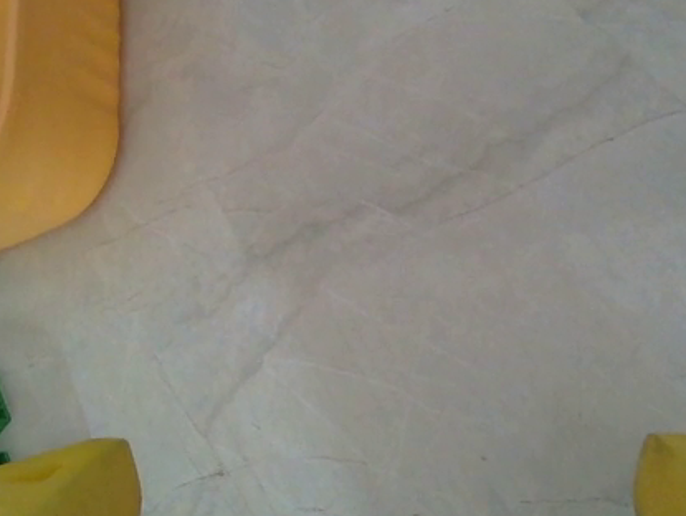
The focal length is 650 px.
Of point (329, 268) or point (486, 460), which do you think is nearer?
point (486, 460)

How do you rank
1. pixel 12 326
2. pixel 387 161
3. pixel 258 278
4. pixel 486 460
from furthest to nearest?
pixel 12 326 → pixel 258 278 → pixel 387 161 → pixel 486 460

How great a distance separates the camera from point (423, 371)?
21.1 centimetres

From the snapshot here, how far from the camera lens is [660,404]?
0.569 ft

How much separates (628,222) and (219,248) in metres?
0.16

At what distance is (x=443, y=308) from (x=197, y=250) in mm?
113

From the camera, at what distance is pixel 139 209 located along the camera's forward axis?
11.61 inches

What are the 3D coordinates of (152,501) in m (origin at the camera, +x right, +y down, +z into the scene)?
(-0.074, 0.095, 0.262)

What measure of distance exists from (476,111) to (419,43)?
0.04 m

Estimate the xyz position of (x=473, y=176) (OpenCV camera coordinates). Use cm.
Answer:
(4.3, -2.7, 21.3)

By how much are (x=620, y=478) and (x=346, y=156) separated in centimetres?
13.9

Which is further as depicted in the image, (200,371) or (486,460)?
(200,371)

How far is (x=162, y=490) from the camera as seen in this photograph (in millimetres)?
260

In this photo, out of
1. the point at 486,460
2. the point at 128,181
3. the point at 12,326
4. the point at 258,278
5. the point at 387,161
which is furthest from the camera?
the point at 12,326

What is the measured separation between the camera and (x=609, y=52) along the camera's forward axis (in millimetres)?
196

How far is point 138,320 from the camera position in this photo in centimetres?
28.4

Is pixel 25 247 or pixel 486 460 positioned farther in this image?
pixel 25 247

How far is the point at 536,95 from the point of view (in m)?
0.21

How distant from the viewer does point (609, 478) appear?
177 mm

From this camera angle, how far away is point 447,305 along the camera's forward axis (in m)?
0.21

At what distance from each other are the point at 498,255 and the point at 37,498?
15.6 cm

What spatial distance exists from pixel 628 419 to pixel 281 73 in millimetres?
181

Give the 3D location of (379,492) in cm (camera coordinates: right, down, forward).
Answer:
(1.2, 7.5, 21.2)
